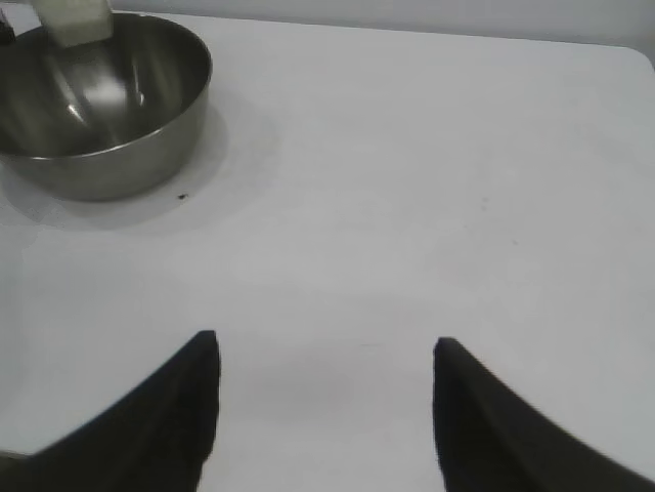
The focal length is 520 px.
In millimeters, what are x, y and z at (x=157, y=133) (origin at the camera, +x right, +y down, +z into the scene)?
(-122, -71, 369)

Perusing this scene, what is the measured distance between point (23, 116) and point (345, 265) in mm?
290

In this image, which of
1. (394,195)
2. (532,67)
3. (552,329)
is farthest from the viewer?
(532,67)

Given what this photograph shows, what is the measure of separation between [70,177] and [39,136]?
0.10 m

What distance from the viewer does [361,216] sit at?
0.41m

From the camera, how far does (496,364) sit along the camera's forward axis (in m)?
0.33

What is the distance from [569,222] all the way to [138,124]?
374mm

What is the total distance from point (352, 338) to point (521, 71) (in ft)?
1.15

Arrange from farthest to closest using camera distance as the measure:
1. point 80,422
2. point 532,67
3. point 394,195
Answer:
point 532,67, point 394,195, point 80,422

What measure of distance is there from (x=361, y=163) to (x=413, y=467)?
9.67 inches

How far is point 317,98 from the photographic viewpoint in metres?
0.51

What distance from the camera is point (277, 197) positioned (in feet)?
1.40

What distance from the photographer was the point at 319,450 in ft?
1.02

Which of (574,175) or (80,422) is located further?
(574,175)

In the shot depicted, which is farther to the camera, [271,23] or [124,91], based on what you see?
[271,23]

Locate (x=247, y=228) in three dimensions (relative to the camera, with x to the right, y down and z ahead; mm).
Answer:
(-65, -5, 407)

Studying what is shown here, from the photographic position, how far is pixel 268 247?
39.4cm

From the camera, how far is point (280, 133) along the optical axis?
1.562 feet

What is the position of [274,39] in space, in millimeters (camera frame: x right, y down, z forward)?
(-61, -212, 574)

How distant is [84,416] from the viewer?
306 millimetres

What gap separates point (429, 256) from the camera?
15.41 inches

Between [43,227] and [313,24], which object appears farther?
[313,24]

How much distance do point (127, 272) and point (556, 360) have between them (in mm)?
301
